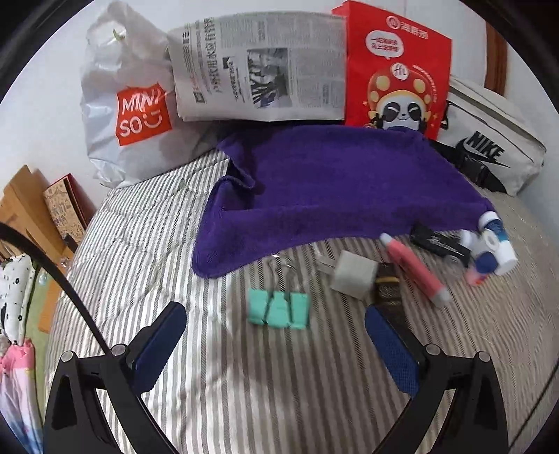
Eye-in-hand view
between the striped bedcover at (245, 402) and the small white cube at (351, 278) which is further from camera small white cube
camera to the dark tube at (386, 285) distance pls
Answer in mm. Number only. 152
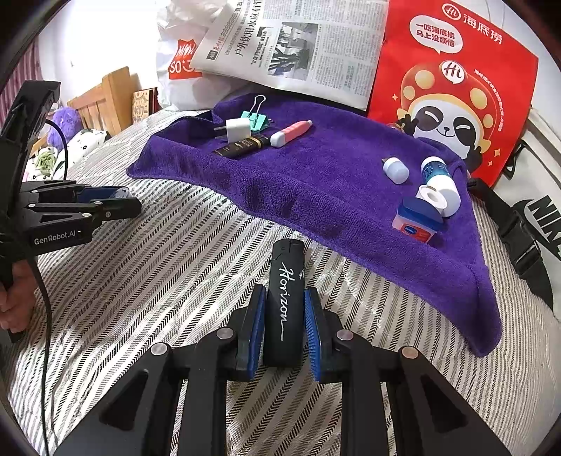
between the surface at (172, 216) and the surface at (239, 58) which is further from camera surface at (239, 58)
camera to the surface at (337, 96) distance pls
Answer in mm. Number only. 254
